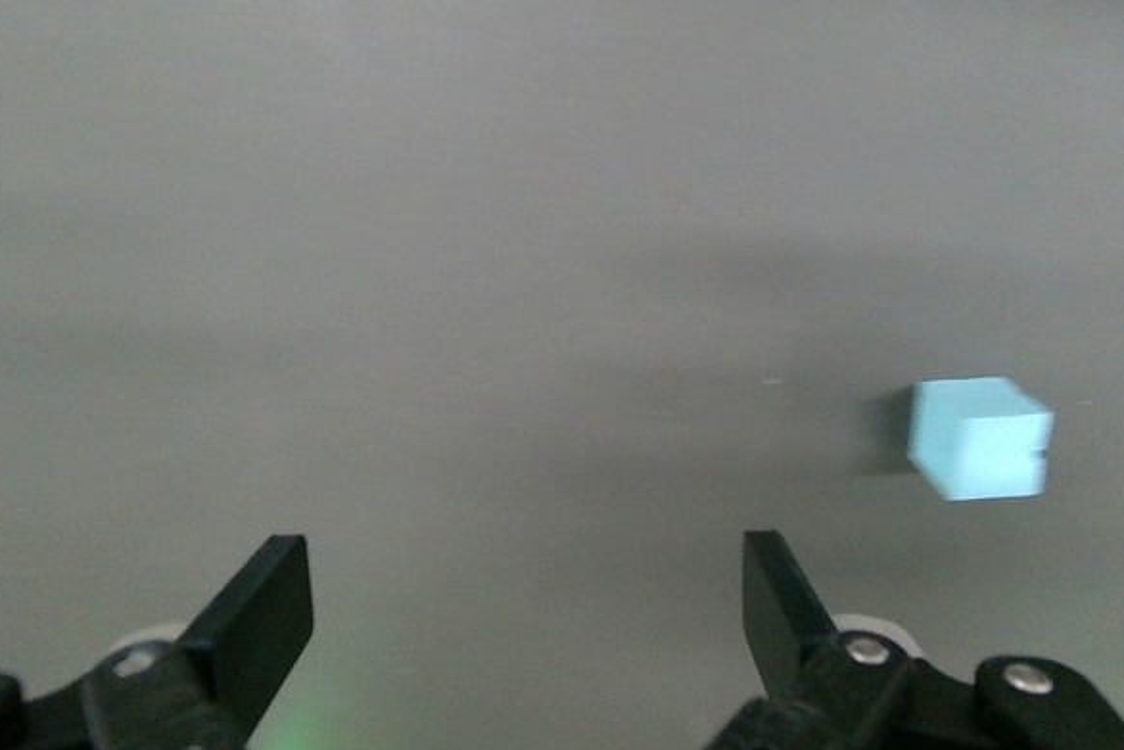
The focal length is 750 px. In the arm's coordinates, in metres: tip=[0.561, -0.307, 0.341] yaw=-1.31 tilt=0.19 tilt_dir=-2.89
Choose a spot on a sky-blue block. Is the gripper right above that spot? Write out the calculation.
Sky-blue block: pixel (981, 434)
Spot straight below the gripper: (560, 251)
Gap right in the picture: about 0.263 m
Gap up in the picture: about -0.108 m
Picture right, in the arm's axes = (cos(yaw), sin(yaw)) = (cos(-1.31), sin(-1.31)) = (0.258, -0.966)
Picture up, in the arm's axes = (-sin(yaw), cos(yaw)) = (0.966, 0.258)
Move = gap right * picture right + gap up * picture up = 0.263 * (0.258, -0.966) + (-0.108) * (0.966, 0.258) = (-0.036, -0.282) m
Target = tip + move = (0.561, -0.307) + (-0.036, -0.282) = (0.525, -0.589) m
Length of the move = sqrt((-0.036)^2 + (-0.282)^2) = 0.284 m
Lined up (within 0.02 m)? 0.284 >= 0.02, so no
